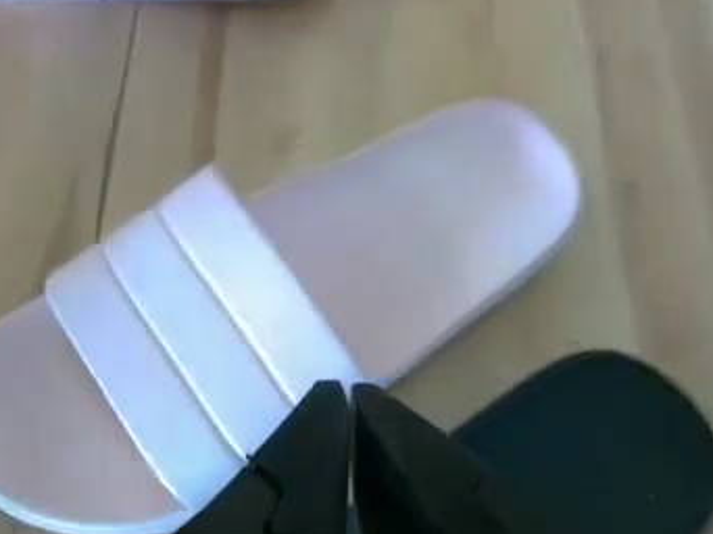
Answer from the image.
Is there more horizontal room between the pink slide at (115, 397) and the left edge of the photo than between it and the right edge?
Answer: no
Would the black slide at (597, 445) survive a crop that discards everything to the right of the gripper?
Answer: no
If this photo were rotated 90 degrees clockwise, would the black slide at (597, 445) end up below or above the pink slide at (115, 397)?
Answer: below
